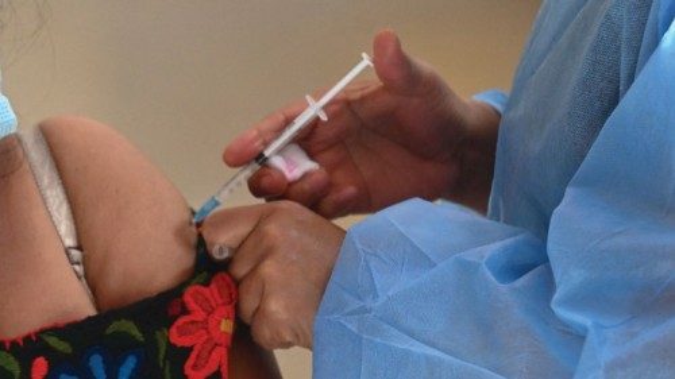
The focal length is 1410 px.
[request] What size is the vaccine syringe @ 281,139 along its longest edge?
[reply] 125 millimeters
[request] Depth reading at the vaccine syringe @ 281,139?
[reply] 733 millimeters
